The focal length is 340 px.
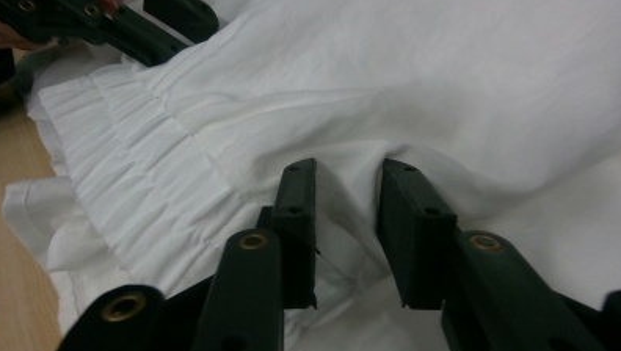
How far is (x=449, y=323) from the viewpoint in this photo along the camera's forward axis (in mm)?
72

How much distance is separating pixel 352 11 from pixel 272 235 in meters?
0.12

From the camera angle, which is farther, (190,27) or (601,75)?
(190,27)

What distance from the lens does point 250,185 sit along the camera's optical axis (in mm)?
116

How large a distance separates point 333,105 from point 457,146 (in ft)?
0.15

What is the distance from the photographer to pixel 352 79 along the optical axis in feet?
0.45

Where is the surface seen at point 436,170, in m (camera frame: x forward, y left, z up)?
(0.115, -0.043, 0.002)

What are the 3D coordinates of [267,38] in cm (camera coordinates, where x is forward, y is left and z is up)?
(15.4, 1.9, 6.2)

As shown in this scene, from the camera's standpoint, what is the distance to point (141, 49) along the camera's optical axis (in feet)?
0.59

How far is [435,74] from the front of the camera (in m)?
0.13

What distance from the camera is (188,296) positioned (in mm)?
63

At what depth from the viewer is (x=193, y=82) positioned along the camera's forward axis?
6.42 inches

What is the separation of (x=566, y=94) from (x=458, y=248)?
0.249 ft

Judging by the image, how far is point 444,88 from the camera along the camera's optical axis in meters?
0.13

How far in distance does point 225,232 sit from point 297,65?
0.08m

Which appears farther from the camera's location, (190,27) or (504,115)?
(190,27)

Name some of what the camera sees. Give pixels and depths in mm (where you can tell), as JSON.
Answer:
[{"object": "waistband", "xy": [115, 143]}, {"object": "garment", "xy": [469, 80], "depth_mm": 125}]

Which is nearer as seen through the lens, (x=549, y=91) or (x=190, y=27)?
(x=549, y=91)
